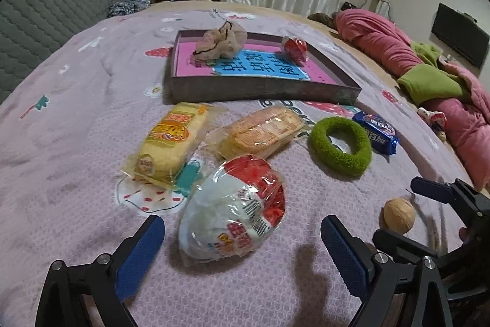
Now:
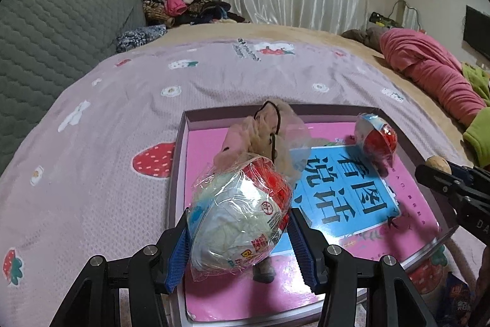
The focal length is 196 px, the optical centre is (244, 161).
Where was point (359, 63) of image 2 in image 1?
[308, 30]
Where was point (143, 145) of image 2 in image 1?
[151, 47]
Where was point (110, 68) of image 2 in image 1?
[112, 23]
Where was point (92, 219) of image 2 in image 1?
[119, 71]
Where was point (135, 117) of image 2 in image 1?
[143, 39]
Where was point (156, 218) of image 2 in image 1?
[161, 66]
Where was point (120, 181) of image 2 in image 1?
[138, 58]
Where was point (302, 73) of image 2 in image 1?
[256, 27]
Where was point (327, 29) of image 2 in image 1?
[298, 13]
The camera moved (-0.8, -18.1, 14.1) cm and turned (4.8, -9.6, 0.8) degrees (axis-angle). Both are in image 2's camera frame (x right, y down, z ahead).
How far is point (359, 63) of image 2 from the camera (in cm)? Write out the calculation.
Match in image 1: (308, 30)
Lens distortion: too large to triangulate
Depth ≈ 51.7 cm
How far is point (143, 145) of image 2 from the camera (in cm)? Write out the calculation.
Match in image 1: (151, 47)
Lens distortion: too large to triangulate
Depth ≈ 22.3 cm
